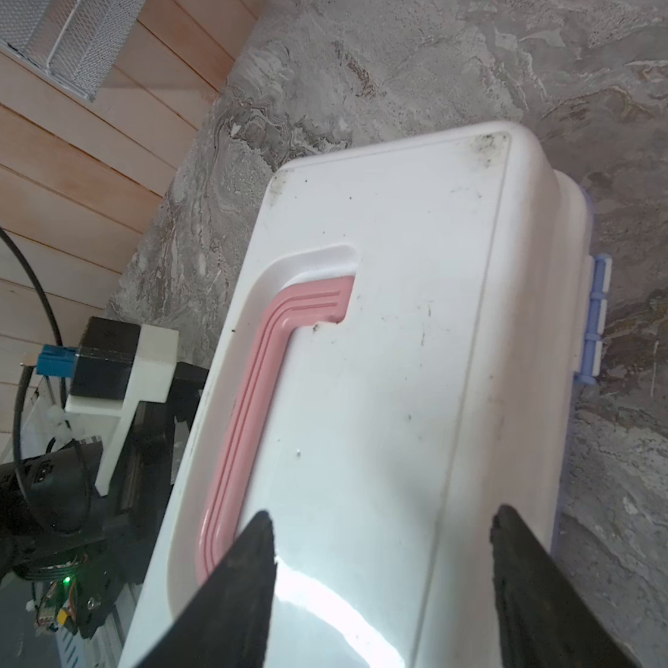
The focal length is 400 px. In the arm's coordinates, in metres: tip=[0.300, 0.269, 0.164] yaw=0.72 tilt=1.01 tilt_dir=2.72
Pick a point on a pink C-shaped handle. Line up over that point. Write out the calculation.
Pink C-shaped handle: at (313, 302)
Going straight down, the gripper lands at: (418, 525)
Gap right in the image ≈ -0.046 m
Gap up in the image ≈ 0.076 m
Image right, in the arm's axes = (cos(yaw), sin(yaw)) = (cos(0.72), sin(0.72)) = (0.752, 0.659)
Image up, in the arm's axes = (-sin(yaw), cos(yaw)) = (-0.659, 0.752)
Move = gap right × image right + gap up × image up = -0.046 × (0.752, 0.659) + 0.076 × (-0.659, 0.752) = (-0.085, 0.027) m
Goal = tip + move = (0.300, 0.269) + (-0.085, 0.027) = (0.215, 0.296) m
Distance to move = √((-0.085)² + 0.027²) = 0.089 m
Lined up to begin with (within 0.02 m)? 0.089 ≥ 0.02, so no
